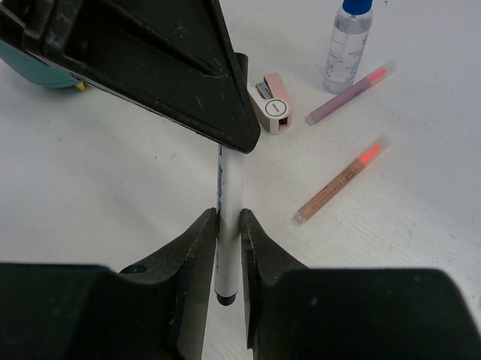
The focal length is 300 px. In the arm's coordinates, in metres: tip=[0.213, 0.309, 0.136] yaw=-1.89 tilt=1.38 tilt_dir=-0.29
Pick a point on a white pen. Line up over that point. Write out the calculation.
White pen: at (222, 180)
Spot straight below the gripper: (228, 217)
Gap right in the image ~ 0.000 m
Gap up in the image ~ 0.013 m
Image right, in the arm's axes = (cos(yaw), sin(yaw)) = (cos(-1.89), sin(-1.89)) = (-0.314, -0.949)
Image up, in the arm's axes = (-sin(yaw), cos(yaw)) = (0.949, -0.314)
Move = gap right * image right + gap up * image up = 0.000 * (-0.314, -0.949) + 0.013 * (0.949, -0.314) = (0.012, -0.004) m
Goal = tip + move = (0.213, 0.309) + (0.012, -0.004) = (0.225, 0.305) m
Distance to move = sqrt(0.012**2 + (-0.004)**2) = 0.013 m
Already lined up (within 0.02 m)? 0.013 < 0.02, so yes
